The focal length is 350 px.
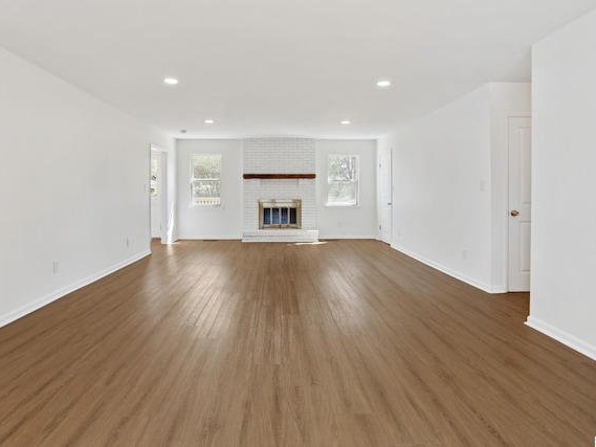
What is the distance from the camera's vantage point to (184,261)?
5907mm

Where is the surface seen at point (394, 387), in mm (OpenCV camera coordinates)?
(544, 931, 2020)

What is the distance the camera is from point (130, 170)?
5.60 m

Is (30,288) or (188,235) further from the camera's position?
(188,235)

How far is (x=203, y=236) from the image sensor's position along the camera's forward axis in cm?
860

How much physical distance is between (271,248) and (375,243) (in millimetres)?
2398

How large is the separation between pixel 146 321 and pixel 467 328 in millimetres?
2718

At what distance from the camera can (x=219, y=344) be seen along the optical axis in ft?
8.44

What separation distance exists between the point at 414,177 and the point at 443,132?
47.1 inches

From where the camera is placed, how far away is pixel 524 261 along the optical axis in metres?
4.12

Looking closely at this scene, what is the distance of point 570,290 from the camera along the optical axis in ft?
8.88

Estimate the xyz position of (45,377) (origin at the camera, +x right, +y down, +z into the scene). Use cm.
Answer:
(-152, 92, 208)

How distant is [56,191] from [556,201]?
4678 mm

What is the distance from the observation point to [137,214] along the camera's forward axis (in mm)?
5939

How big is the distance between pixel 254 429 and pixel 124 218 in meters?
4.62

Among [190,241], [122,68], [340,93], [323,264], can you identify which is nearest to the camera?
[122,68]

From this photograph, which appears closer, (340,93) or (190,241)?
(340,93)

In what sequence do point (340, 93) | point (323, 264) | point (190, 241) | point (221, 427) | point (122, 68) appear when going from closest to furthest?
point (221, 427)
point (122, 68)
point (340, 93)
point (323, 264)
point (190, 241)

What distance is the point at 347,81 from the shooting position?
12.9ft

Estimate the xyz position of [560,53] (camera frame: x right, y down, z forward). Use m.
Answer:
(2.04, -1.32, 2.81)

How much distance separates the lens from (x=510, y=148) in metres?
4.05

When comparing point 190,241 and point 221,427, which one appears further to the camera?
point 190,241

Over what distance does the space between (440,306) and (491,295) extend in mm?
812
